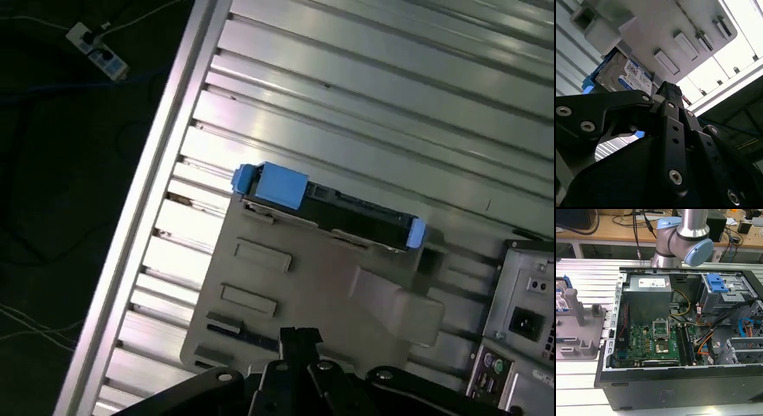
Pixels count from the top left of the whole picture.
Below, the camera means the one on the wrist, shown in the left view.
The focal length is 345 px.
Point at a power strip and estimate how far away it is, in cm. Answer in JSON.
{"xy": [95, 52], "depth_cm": 115.0}
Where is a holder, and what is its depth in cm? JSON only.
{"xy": [294, 278], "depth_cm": 33.9}
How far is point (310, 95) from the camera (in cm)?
35.6
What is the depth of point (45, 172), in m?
1.15
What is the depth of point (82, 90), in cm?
116.0
